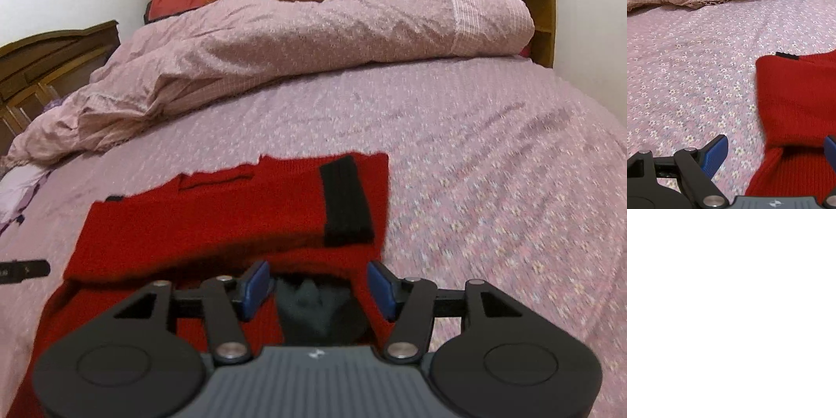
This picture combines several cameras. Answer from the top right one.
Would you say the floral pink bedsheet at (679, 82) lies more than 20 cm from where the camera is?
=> yes
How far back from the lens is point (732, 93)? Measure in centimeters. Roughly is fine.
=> 31
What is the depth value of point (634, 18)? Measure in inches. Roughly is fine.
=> 25
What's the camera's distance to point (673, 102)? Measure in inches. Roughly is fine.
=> 13
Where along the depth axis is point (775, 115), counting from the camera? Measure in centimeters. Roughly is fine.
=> 23
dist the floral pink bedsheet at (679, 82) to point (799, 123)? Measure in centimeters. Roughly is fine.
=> 22
